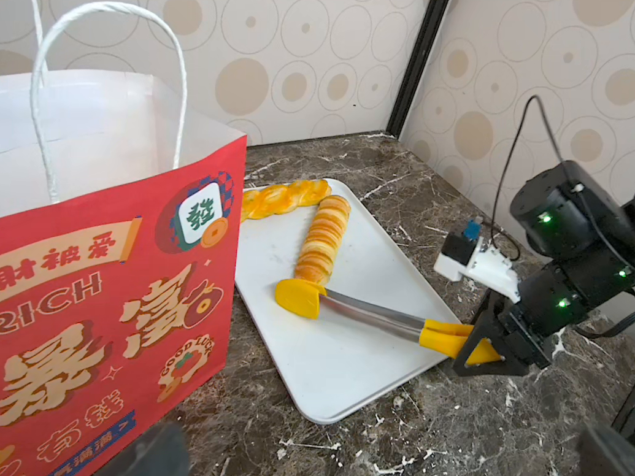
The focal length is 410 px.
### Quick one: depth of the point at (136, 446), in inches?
The point at (136, 446) sits about 3.6 inches away.

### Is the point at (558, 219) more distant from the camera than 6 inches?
yes

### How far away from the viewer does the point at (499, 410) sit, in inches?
Estimated at 20.0 inches.

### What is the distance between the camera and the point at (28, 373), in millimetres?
Estimated at 276 millimetres.

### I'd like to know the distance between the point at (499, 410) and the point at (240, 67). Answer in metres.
Straight line: 0.659 metres.

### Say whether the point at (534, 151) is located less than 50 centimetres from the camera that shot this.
no

